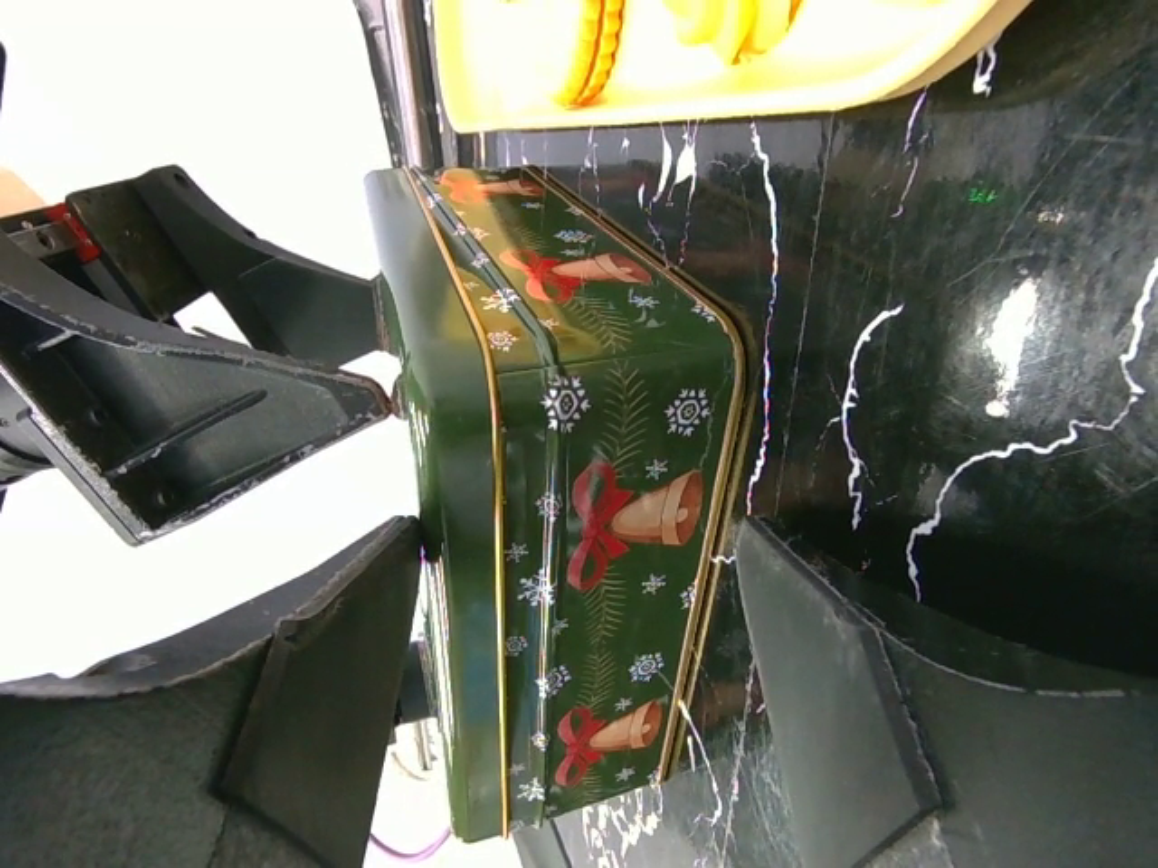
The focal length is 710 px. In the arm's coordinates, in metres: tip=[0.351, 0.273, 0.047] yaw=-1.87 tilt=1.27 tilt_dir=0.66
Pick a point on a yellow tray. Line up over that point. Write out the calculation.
Yellow tray: at (512, 55)
Spot straight below the gripper: (577, 533)
Error right in the image ≈ -0.143 m
Error up in the image ≈ 0.122 m
Image right, in the arm's axes = (cos(yaw), sin(yaw)) = (cos(-1.87), sin(-1.87)) = (-0.295, -0.956)
Image up, in the arm's axes = (-sin(yaw), cos(yaw)) = (0.956, -0.295)
Move = error right × image right + error up × image up = -0.143 × (-0.295, -0.956) + 0.122 × (0.956, -0.295) = (0.159, 0.101) m
New position = tip + move = (0.351, 0.273) + (0.159, 0.101) = (0.510, 0.374) m
Length of the move = √(0.159² + 0.101²) = 0.188 m
Lined up to begin with (within 0.02 m)? 0.188 ≥ 0.02, so no
